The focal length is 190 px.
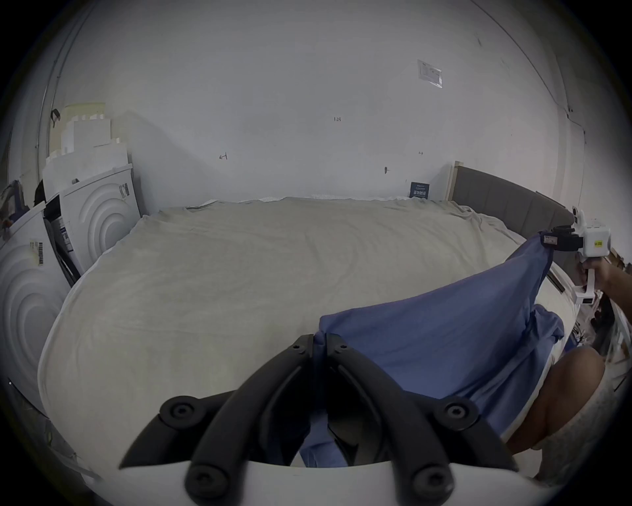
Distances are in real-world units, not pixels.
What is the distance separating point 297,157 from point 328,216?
0.486 m

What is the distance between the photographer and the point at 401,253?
497 millimetres

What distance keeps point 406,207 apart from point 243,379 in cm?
93.4

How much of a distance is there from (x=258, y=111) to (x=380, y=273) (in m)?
0.990

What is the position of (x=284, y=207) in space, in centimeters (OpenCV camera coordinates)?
(-13.8, -20.0, 78.6)

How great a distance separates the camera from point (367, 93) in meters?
0.800

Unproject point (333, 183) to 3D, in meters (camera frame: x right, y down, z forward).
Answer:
(0.104, -0.413, 1.059)

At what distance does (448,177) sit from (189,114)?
5.843 ft

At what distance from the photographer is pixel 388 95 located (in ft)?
2.656

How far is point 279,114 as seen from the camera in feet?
2.656

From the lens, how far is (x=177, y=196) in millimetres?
912

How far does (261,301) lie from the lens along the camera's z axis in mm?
333

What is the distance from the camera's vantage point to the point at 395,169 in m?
1.069

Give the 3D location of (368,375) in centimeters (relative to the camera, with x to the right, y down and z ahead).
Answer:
(2.2, 5.1, 6.5)

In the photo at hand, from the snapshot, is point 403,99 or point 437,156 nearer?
point 403,99

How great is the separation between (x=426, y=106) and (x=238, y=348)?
153.5cm

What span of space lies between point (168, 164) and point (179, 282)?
934 mm

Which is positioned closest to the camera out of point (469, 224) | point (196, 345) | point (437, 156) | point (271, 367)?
point (271, 367)

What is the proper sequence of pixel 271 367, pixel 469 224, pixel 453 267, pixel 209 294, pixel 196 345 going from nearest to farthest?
1. pixel 271 367
2. pixel 196 345
3. pixel 209 294
4. pixel 453 267
5. pixel 469 224

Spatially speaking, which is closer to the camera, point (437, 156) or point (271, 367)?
point (271, 367)

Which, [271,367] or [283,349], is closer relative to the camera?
[271,367]

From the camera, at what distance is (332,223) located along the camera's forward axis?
645 millimetres

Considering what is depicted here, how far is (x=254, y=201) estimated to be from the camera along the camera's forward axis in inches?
34.04
